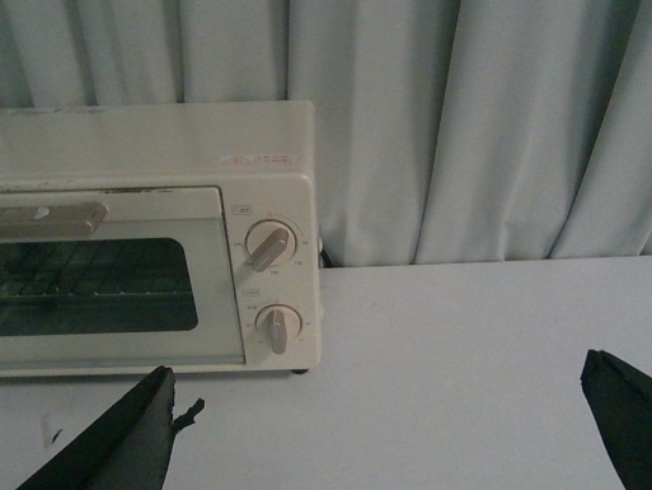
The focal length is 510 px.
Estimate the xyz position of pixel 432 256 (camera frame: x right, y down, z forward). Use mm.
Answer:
(128, 14, 611)

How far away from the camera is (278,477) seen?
366 millimetres

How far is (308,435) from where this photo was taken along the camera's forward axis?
399mm

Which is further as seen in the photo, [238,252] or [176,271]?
[176,271]

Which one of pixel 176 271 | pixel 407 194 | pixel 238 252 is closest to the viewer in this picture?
pixel 238 252

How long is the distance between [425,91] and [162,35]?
25.7cm

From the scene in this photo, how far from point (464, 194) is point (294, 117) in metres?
0.22

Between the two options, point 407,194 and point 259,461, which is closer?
point 259,461

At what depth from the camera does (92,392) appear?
1.442 ft

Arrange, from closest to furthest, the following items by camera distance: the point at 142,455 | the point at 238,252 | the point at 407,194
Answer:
the point at 142,455 → the point at 238,252 → the point at 407,194

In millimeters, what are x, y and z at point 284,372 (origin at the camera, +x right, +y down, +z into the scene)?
(-39, 117, 461)

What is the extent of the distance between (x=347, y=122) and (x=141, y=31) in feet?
0.69

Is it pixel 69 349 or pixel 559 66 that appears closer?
pixel 69 349

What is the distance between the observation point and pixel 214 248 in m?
0.36

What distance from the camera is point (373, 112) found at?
50.9 cm

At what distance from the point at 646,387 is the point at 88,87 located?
53.6 cm

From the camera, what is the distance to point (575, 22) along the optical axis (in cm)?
47.5

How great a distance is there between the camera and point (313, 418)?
41.5 cm

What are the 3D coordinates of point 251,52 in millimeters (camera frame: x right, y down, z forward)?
(-72, -183, 486)

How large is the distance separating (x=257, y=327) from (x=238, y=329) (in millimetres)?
17

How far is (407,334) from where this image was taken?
507 millimetres

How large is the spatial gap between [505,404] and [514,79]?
0.30m

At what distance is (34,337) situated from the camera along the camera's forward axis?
404 millimetres
